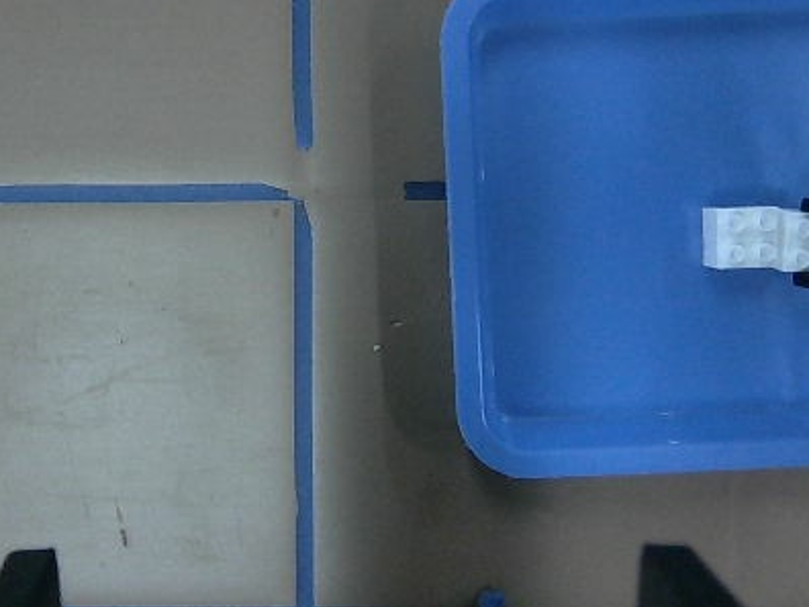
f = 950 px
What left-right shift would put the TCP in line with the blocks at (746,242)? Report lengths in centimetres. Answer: right by 23.1 cm
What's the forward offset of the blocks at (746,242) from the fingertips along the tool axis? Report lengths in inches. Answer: 13.6 in
